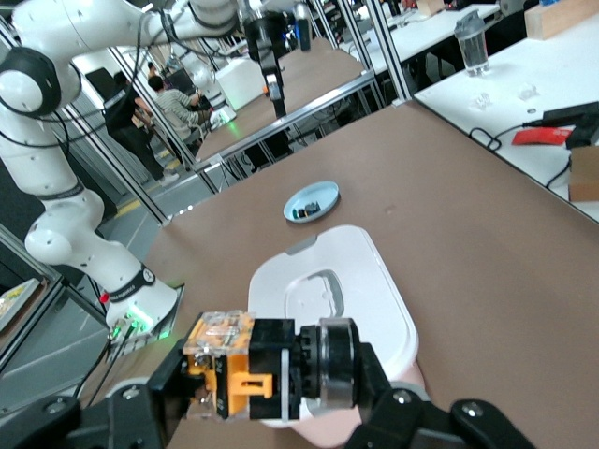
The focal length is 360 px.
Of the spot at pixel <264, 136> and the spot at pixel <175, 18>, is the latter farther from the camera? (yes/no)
no
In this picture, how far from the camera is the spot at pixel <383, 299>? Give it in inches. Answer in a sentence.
The depth is 19.4 in.
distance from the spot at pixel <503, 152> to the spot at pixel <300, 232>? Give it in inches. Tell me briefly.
roughly 21.9 in
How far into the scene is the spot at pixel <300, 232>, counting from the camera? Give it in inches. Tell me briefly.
Roughly 40.7 in from the viewpoint.
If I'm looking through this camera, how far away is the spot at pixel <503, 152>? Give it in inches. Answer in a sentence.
I'd estimate 34.8 in.
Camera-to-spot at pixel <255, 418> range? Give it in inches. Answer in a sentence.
The depth is 5.1 in.
